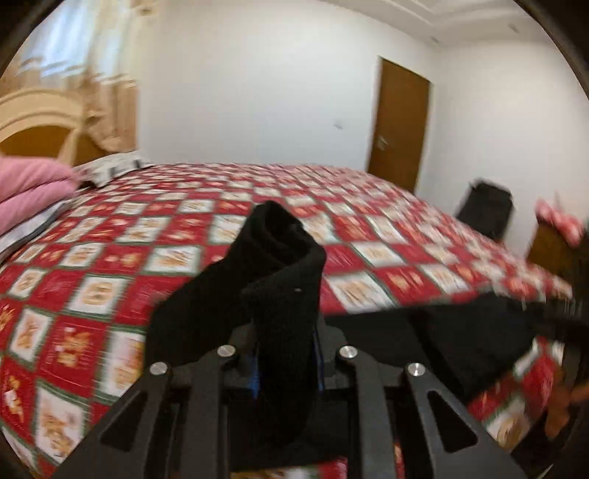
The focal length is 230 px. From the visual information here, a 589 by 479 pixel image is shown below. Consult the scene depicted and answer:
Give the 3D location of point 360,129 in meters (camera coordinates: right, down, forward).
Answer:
(0.839, -1.394, 2.221)

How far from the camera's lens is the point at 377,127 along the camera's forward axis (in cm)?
219.4

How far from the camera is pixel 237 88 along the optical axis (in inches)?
67.13

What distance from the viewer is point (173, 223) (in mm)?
430

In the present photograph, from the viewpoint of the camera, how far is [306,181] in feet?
3.181

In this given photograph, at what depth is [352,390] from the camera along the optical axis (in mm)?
60

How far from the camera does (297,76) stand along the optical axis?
5.854 feet

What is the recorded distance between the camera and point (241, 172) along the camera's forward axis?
1013 millimetres

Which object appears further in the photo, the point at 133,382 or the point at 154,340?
the point at 154,340

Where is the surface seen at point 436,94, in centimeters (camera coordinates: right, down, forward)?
(199.4, -210.0, 195.9)

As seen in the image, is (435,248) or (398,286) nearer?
(398,286)

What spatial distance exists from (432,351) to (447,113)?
123.64 inches

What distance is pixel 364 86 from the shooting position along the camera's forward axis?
1950 millimetres

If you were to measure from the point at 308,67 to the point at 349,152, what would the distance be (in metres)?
1.080

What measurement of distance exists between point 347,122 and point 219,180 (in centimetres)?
199.0

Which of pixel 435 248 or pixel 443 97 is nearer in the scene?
pixel 435 248

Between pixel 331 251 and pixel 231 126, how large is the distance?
6.528 feet

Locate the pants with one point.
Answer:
(272,265)
